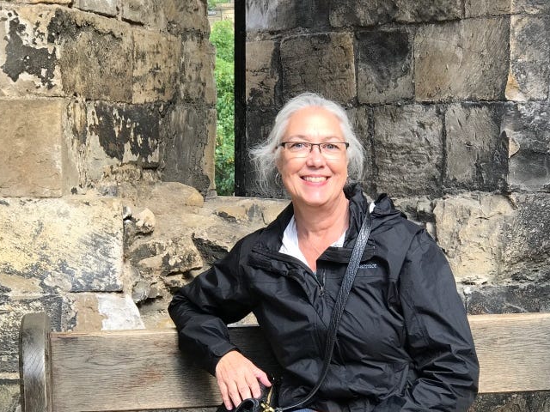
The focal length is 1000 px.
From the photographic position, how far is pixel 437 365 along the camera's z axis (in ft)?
7.06

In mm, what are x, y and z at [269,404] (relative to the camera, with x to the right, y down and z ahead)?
(-13, 469, 2352)

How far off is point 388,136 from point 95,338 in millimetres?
1866

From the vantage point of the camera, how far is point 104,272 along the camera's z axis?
122 inches

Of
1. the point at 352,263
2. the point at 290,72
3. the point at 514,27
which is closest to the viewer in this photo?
the point at 352,263

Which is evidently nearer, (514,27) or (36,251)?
(36,251)

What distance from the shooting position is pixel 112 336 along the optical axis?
2.51 meters

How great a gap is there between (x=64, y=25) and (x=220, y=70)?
7.61 m

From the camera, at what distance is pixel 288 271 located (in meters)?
2.33

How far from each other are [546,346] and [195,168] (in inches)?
80.5

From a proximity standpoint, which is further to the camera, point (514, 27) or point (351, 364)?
point (514, 27)

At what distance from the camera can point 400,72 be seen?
155 inches

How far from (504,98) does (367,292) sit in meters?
1.62

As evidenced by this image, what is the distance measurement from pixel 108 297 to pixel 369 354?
45.4 inches

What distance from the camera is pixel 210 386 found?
2.56 meters

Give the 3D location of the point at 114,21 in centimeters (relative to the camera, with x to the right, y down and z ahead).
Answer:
(-55, -63, 341)

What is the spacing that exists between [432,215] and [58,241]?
1483 mm

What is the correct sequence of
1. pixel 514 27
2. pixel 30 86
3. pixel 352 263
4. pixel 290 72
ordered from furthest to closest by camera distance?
pixel 290 72 > pixel 514 27 > pixel 30 86 > pixel 352 263

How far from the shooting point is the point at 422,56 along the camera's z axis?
386 cm

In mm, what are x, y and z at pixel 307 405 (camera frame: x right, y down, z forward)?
(73, 455, 2271)

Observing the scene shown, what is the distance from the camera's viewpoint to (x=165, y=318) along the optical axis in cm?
358

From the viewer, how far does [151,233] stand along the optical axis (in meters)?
3.62

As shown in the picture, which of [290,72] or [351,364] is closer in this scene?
[351,364]
